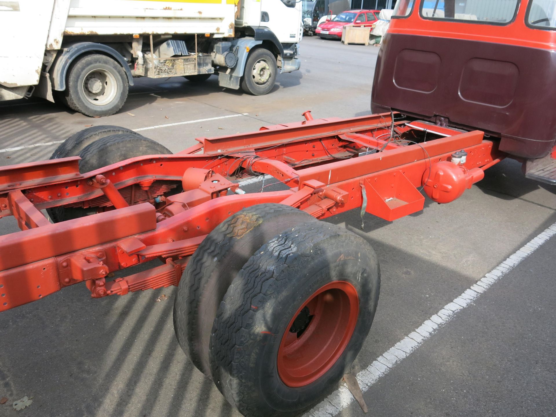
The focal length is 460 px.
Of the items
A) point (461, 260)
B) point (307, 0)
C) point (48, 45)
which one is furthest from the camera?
point (307, 0)

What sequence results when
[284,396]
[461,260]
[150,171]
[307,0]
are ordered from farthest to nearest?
[307,0]
[461,260]
[150,171]
[284,396]

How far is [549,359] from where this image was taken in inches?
123

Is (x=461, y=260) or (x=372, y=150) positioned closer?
(x=461, y=260)

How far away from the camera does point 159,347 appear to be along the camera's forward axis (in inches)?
122

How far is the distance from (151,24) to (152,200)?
642 centimetres

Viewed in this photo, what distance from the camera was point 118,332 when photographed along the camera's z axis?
3.23 meters

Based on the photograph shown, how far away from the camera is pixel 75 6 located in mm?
7867

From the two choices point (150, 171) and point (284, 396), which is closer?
point (284, 396)

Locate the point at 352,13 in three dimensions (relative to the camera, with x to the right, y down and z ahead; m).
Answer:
(4.19, -10.91, 25.97)

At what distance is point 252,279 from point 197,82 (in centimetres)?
1129

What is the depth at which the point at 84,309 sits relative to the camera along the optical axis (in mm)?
3459

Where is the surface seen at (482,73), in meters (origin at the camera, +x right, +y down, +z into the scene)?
(2.09, -1.38, 4.74)

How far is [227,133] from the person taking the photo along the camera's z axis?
8000mm

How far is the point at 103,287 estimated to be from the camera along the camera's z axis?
238 cm

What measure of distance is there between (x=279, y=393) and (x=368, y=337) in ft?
3.70

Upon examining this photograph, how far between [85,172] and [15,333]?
127 centimetres

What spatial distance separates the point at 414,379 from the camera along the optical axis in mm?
2932

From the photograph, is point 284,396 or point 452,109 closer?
point 284,396

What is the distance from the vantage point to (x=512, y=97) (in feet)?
15.0

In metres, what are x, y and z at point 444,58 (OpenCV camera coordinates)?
(1.81, -1.62, 5.01)

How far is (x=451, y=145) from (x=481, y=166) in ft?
2.68

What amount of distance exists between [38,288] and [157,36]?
8.30m
